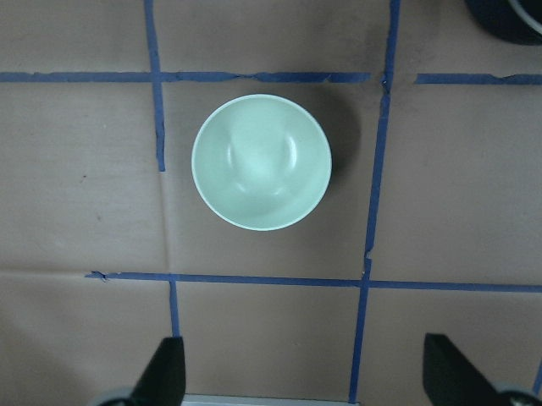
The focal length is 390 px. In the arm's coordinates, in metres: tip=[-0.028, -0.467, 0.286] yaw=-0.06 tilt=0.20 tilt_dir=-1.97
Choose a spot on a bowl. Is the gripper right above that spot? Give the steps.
Bowl: at (262, 154)
Going straight down, the gripper lands at: (301, 188)
Gap right in the image ≈ -0.042 m
Gap up in the image ≈ 0.034 m
Image right, in the arm's axes = (cos(yaw), sin(yaw)) = (cos(-0.06), sin(-0.06)) = (0.998, -0.060)
Image up, in the arm's axes = (-sin(yaw), cos(yaw)) = (0.060, 0.998)
Move = gap right * image right + gap up * image up = -0.042 * (0.998, -0.060) + 0.034 * (0.060, 0.998) = (-0.040, 0.036) m
Target = tip + move = (-0.028, -0.467) + (-0.040, 0.036) = (-0.068, -0.431) m
Length of the move = sqrt((-0.040)^2 + 0.036^2) = 0.054 m
Lined up (within 0.02 m)? 0.054 >= 0.02, so no
